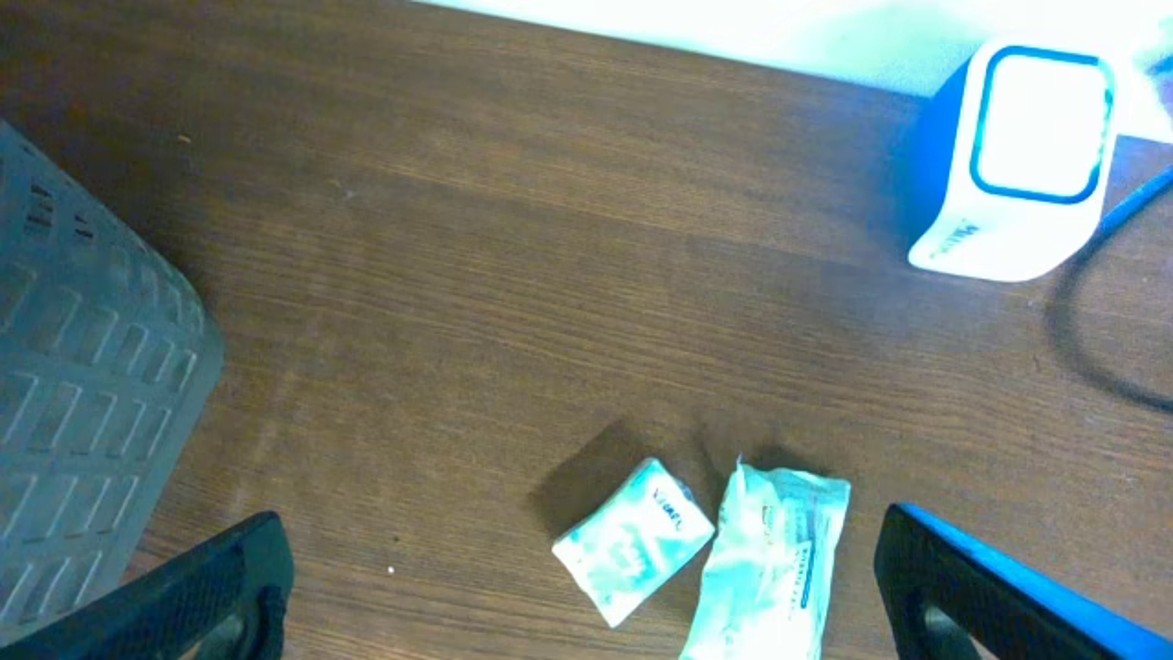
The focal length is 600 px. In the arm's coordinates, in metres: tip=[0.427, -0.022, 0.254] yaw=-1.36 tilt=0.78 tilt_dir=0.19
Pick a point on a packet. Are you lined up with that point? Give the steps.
Packet: at (759, 620)
Going straight down, the gripper lands at: (574, 534)
Gap right in the image ≈ 0.095 m
Gap up in the image ≈ -0.041 m
Image right, in the arm's axes = (cos(yaw), sin(yaw)) = (cos(-1.36), sin(-1.36)) = (0.209, -0.978)
Image up, in the arm's axes = (-sin(yaw), cos(yaw)) = (0.978, 0.209)
Move = gap right × image right + gap up × image up = 0.095 × (0.209, -0.978) + (-0.041) × (0.978, 0.209) = (-0.020, -0.101) m
New position = tip + move = (0.427, -0.022) + (-0.020, -0.101) = (0.407, -0.123) m
Distance to move = √((-0.020)² + (-0.101)²) = 0.103 m
Lined up (within 0.02 m)? 0.103 ≥ 0.02, so no
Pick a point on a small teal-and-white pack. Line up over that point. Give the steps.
Small teal-and-white pack: at (629, 547)
Going straight down, the gripper lands at: (574, 534)
Gap right in the image ≈ 0.029 m
Gap up in the image ≈ -0.006 m
Image right, in the arm's axes = (cos(yaw), sin(yaw)) = (cos(-1.36), sin(-1.36)) = (0.209, -0.978)
Image up, in the arm's axes = (-sin(yaw), cos(yaw)) = (0.978, 0.209)
Move = gap right × image right + gap up × image up = 0.029 × (0.209, -0.978) + (-0.006) × (0.978, 0.209) = (0.000, -0.030) m
New position = tip + move = (0.427, -0.022) + (0.000, -0.030) = (0.427, -0.052) m
Distance to move = √(0.000² + (-0.030)²) = 0.030 m
Lined up before the move (within 0.02 m)? 0.030 ≥ 0.02, so no
